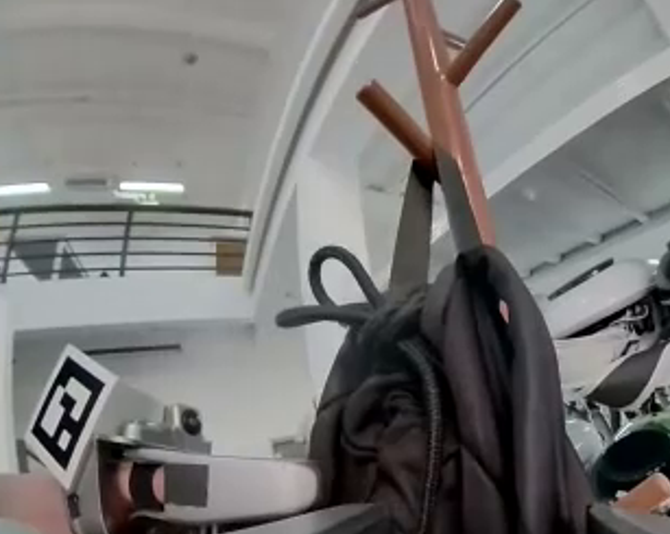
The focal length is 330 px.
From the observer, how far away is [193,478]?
0.16m

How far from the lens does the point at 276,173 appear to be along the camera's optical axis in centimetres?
229.5

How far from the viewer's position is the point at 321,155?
1.76 m

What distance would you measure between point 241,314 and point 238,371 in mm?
760

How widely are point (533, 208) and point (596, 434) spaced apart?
2.377ft

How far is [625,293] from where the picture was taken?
46.3cm

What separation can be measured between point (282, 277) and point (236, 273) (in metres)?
1.46

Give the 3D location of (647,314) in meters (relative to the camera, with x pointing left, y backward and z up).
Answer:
(-0.567, -0.427, -0.064)

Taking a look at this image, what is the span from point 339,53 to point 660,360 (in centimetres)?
171.2

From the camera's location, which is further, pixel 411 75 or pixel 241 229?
pixel 241 229

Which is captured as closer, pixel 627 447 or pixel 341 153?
pixel 627 447

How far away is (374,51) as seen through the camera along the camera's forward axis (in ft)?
4.01

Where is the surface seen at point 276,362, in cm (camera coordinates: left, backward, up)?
(79.0, -435.9, -118.3)

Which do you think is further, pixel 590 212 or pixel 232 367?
pixel 232 367

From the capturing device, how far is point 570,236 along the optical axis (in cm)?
90.7

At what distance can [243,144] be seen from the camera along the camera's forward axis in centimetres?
500.9

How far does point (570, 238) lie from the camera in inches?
36.10

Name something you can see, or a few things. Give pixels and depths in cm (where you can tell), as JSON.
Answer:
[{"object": "pole", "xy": [437, 68], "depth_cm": 29.7}, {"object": "bag", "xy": [448, 482]}]
